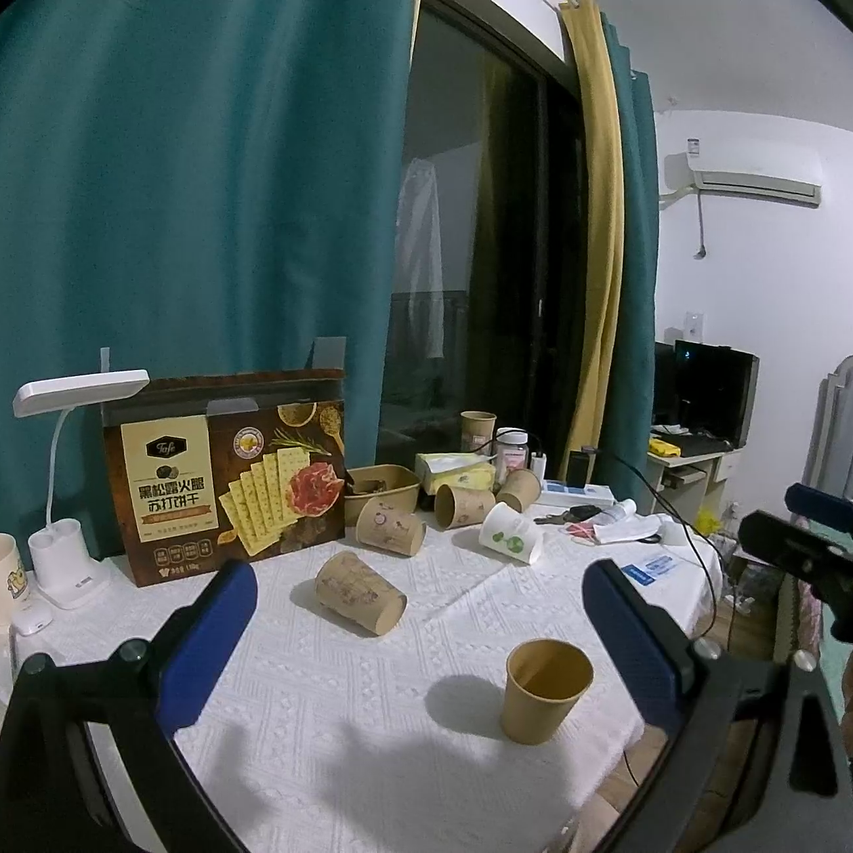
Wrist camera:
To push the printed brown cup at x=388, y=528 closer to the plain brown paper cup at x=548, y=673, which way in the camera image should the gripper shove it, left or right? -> right
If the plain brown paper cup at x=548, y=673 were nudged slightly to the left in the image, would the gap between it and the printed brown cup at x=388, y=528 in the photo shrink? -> yes
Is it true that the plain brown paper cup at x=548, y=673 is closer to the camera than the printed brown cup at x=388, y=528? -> yes
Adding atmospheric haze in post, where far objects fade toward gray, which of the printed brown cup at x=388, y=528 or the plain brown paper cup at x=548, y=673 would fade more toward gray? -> the printed brown cup
